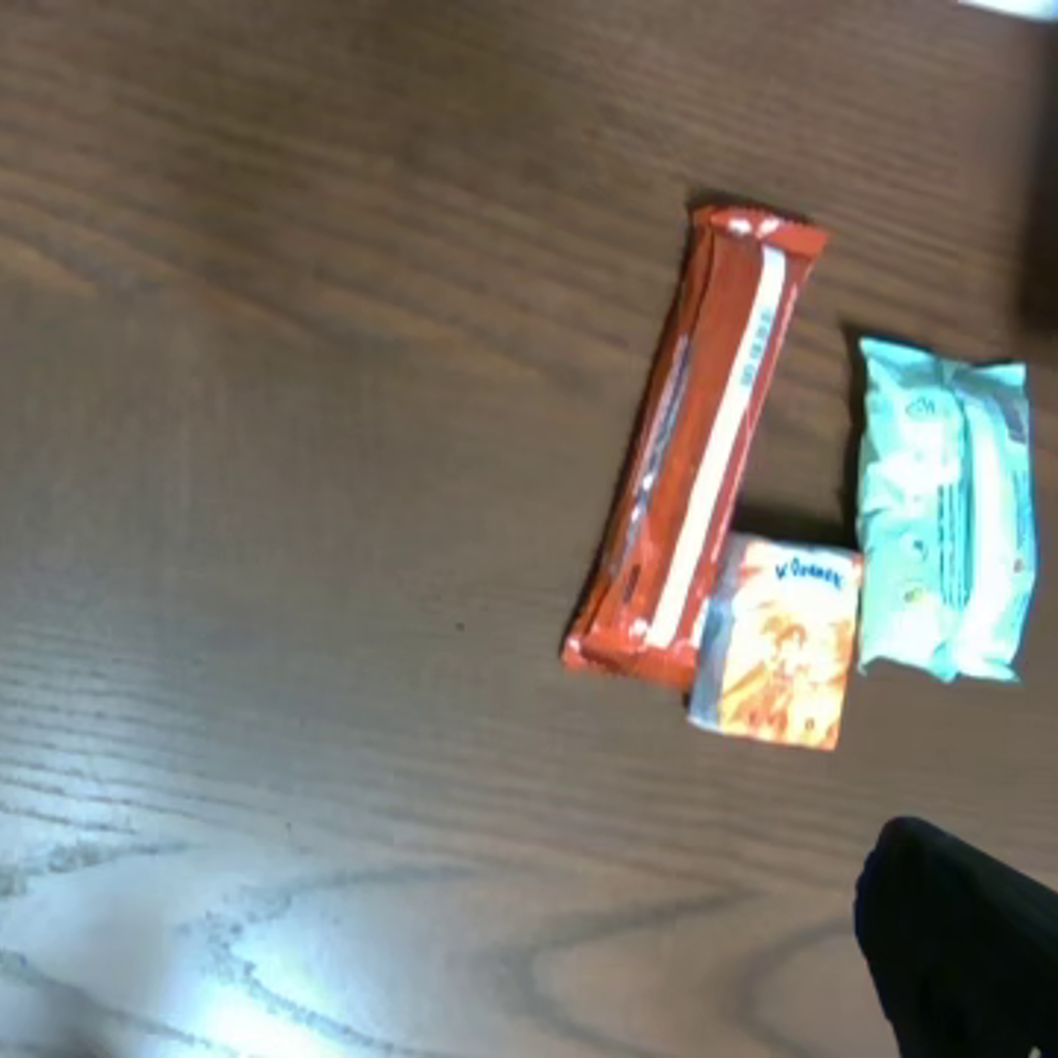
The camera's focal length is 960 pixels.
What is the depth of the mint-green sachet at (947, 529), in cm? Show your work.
True span ≈ 12.2 cm
Edge pixels: (947, 360), (947, 680)
Span in pixels = 680 - 360 = 320 px
Distance from the camera = focal length · true span / span in pixels = 960 · 12.2 / 320 = 36.6 cm
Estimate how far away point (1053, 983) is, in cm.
6.9
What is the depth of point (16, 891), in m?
0.326
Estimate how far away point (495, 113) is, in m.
0.344
